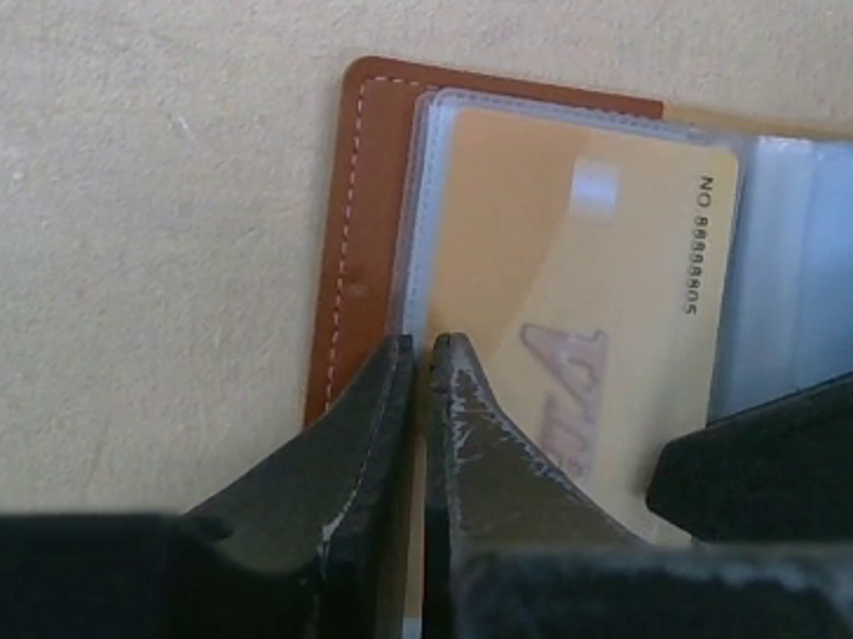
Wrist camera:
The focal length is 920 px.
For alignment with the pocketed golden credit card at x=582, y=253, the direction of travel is right.
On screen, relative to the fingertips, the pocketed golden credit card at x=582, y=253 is higher.
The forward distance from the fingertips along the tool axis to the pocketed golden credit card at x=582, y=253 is 0.020 metres.
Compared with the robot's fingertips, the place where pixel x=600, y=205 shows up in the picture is higher.
